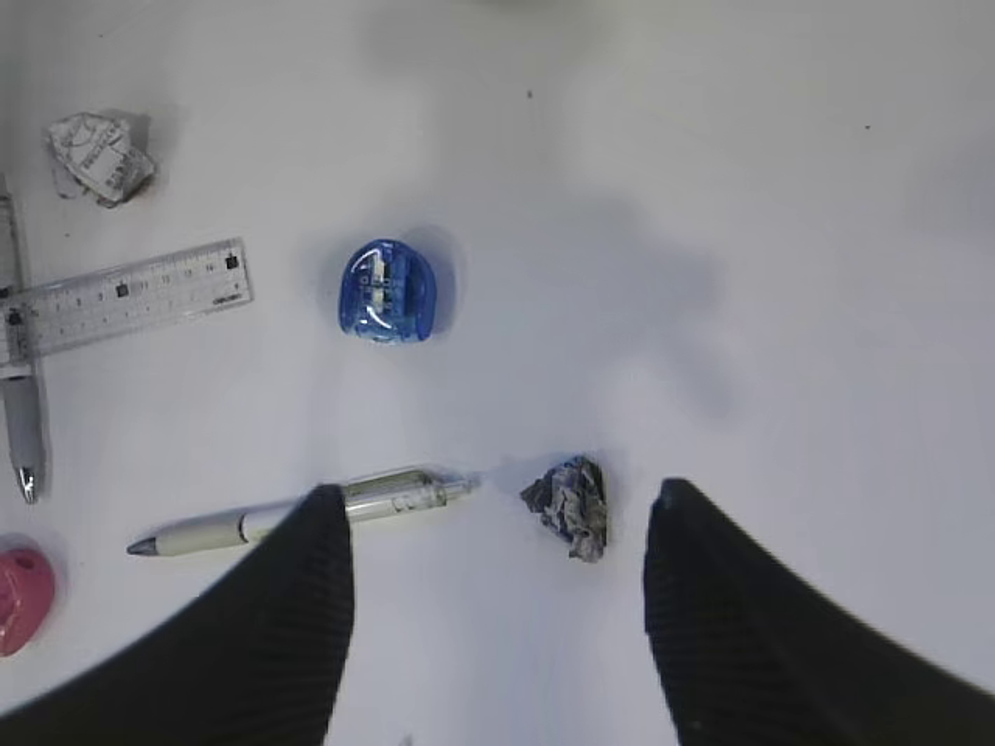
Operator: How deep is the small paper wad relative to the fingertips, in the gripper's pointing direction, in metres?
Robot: 0.231m
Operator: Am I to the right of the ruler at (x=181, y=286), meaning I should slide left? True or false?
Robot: true
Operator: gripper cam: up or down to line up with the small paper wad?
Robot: up
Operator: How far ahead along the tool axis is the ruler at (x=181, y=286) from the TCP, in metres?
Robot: 0.219m
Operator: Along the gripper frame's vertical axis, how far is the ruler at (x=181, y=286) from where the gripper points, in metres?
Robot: 0.042m down
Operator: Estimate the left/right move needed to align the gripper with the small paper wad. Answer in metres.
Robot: 0.163m left
